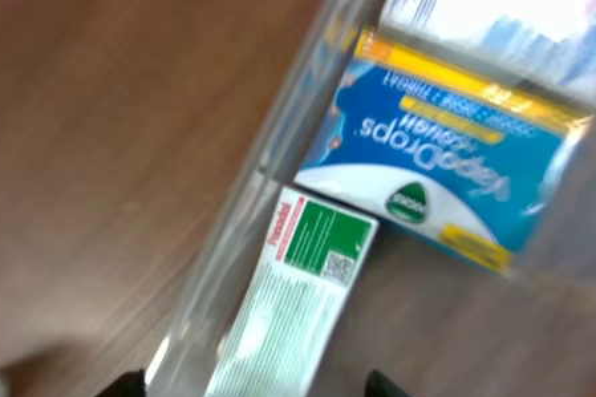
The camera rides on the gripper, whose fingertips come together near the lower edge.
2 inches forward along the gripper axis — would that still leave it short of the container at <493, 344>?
yes
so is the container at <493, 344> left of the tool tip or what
no
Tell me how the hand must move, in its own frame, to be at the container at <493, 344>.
5.1 inches to the right, 3.3 inches down, 4.6 inches forward
